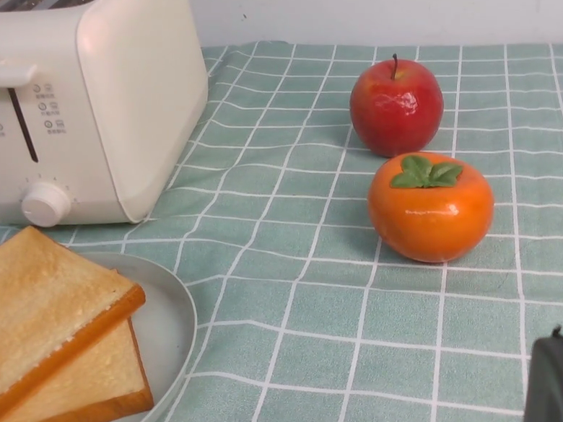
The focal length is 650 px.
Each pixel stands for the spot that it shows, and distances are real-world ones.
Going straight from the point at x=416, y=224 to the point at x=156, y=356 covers eighteen centimetres.
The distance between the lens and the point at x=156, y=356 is forty-one centimetres.
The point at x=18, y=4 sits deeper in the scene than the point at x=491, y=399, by sixteen centimetres.
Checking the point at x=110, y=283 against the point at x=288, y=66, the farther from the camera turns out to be the point at x=288, y=66.
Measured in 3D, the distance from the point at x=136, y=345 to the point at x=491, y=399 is twenty-one centimetres.
